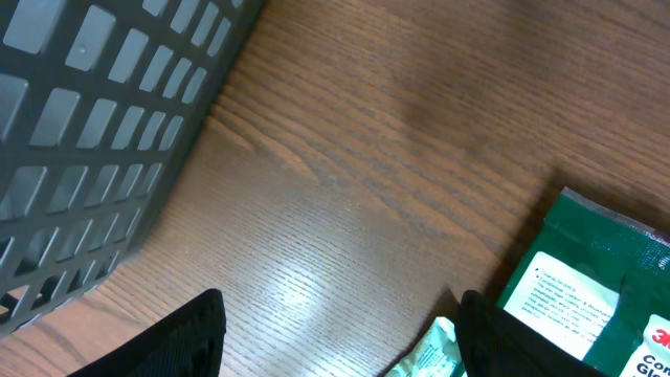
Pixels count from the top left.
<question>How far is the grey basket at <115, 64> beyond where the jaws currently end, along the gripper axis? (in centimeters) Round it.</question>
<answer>9 cm</answer>
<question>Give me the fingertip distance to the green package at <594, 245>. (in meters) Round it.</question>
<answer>0.20 m</answer>
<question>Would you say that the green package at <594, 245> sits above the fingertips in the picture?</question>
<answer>yes</answer>
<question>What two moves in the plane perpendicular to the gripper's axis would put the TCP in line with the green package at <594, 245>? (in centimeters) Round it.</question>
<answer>16 cm right, 5 cm down</answer>
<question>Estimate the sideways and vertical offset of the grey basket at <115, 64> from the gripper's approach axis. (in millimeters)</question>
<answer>102 mm left, 55 mm up</answer>
